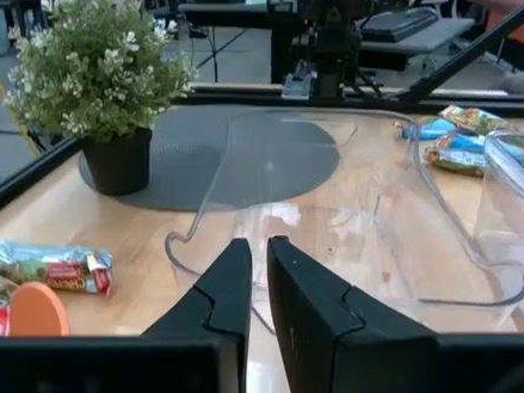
Operator: If this image loads line by line from the bottom up, which of the potted plant near (94,77) or the wrapper near (71,268) appears on screen first?
Robot: the wrapper
Operator: If you ran np.fliplr on the photo, which side would the potted plant near (94,77) appear on, left or right?
Robot: right
Operator: Is the potted plant near (94,77) less or more of a hazard to an arm working on the right side of the view than to one on the left?
Robot: less
